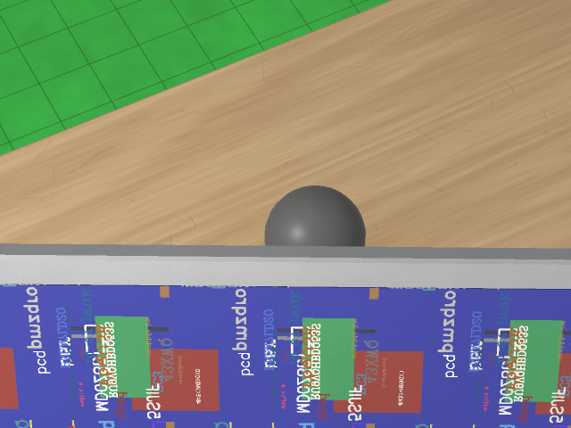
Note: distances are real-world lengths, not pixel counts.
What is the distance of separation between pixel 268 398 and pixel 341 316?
35 mm

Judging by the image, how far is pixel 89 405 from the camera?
53.8 cm

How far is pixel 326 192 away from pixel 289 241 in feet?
0.082

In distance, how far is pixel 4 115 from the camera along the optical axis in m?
1.880

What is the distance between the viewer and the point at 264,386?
0.533 metres

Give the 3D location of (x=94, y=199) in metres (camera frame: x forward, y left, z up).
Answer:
(0.758, 0.079, 0.006)

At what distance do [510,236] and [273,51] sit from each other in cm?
13.9

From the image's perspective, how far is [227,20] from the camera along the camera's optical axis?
1.953m

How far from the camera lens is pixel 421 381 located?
53.1cm

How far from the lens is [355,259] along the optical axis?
512mm

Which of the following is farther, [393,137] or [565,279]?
[393,137]

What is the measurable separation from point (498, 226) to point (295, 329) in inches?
9.53

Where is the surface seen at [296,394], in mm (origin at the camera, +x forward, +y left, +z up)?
(534, -3, -52)

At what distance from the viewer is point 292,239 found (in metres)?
0.704

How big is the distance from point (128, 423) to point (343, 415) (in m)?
0.063

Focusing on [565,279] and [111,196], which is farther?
[111,196]

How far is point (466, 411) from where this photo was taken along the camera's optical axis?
21.11 inches

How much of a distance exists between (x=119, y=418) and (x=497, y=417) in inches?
4.35

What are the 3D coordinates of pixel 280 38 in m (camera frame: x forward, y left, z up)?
(1.937, 0.005, 0.184)

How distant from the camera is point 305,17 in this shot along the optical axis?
76.96 inches
